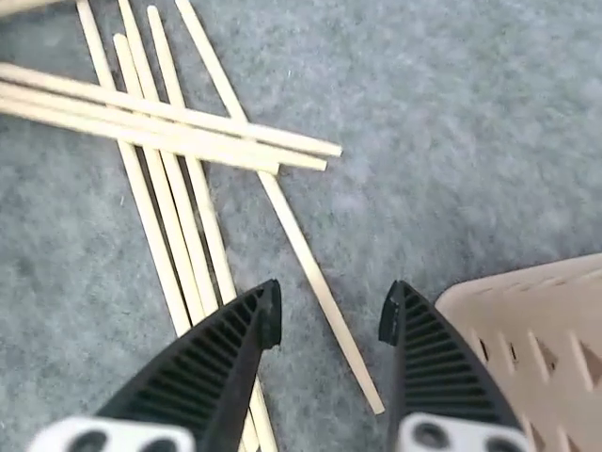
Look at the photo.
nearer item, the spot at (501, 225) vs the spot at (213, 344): the spot at (213, 344)
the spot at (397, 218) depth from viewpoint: 0.187 m
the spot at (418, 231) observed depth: 0.188 m
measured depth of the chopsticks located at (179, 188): 0.171 m
